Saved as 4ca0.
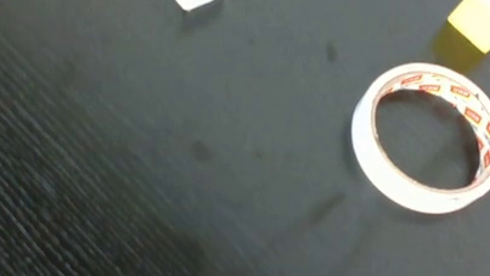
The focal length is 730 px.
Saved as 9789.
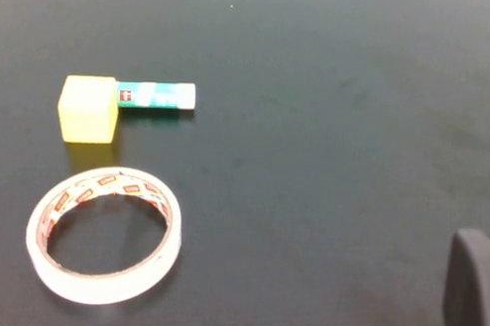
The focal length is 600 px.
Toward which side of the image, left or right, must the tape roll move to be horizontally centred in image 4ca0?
left
